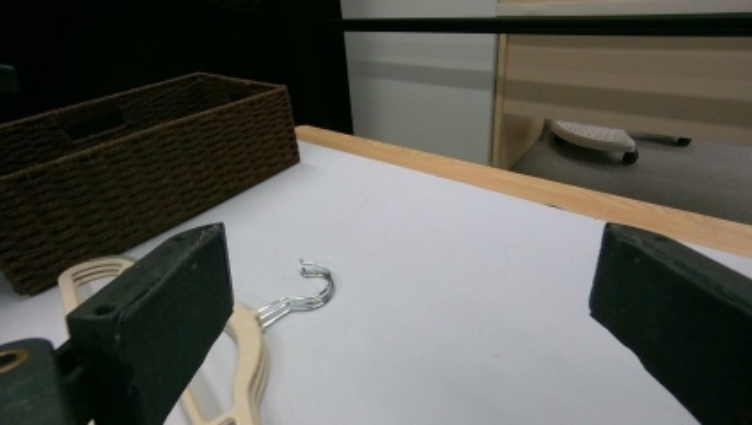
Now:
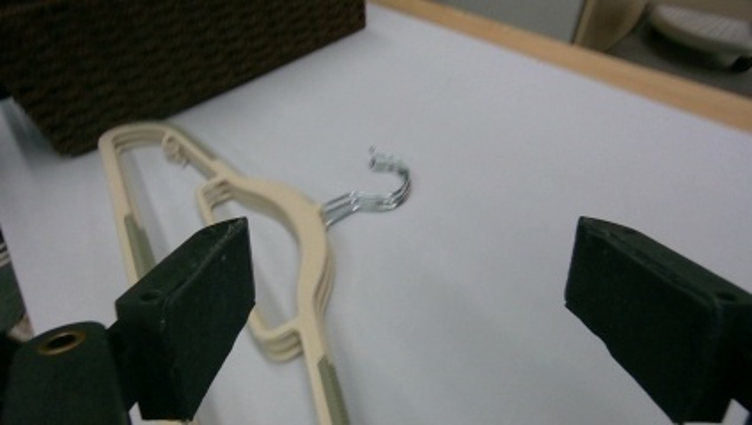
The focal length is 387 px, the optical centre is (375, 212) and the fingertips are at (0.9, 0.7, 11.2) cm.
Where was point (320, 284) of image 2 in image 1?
[254, 377]
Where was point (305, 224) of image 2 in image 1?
[243, 326]
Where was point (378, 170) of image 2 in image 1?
[307, 276]
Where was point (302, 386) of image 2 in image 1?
out of view
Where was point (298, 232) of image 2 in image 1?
[237, 334]
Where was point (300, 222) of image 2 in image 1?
[239, 325]
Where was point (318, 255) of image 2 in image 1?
[253, 352]
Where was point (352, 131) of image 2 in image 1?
[285, 247]
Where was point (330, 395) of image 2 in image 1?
out of view
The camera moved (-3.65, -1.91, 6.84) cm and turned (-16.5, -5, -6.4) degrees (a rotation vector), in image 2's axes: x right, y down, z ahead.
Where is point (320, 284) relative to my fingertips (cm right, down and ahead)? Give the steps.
In image 1: (254, 377)
Lens distortion: small
Corrected for the turn = (254, 377) rotated by (16.5, 5, 6.4) degrees = (287, 244)
Disparity in y = 244 - 284 = -40 px
Pixels from centre = 244 - 212 = 32 px
Depth = (focal length * move down - pixels from centre * move ahead) / disparity = (387 * (-1.91) - 32 * 6.84) / (-40) = (-739.17 - 218.88) / (-40) = -958.05 / (-40) = 24.0 cm
Right of the camera = (x - centre x) * depth / focal length = (320 - 375) * 24.0 / 387 = -3.4 cm
Down from the camera = (y - centre y) * depth / focal length = (284 - 212) * 24.0 / 387 = 4.5 cm
From the fingertips = (right, down, depth) - fingertips = (-3.4, 4.5, 24.0) - (0.9, 0.7, 11.2) = (-4.3, 3.8, 12.8) cm
Between the fingers? no
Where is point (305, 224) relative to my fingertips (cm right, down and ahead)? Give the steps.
In image 1: (243, 326)
Lens distortion: small, but there's too little parallax to triangulate reliably
Depth by eye ≈ 27.9 cm
Right of the camera = (x - centre x) * depth / focal length = (305 - 375) * 27.9 / 387 = -5.0 cm
Down from the camera = (y - centre y) * depth / focal length = (224 - 212) * 27.9 / 387 = 0.9 cm
From the fingertips = (right, down, depth) - fingertips = (-5.0, 0.9, 27.9) - (0.9, 0.7, 11.2) = (-5.9, 0.2, 16.7) cm
Between the fingers? no
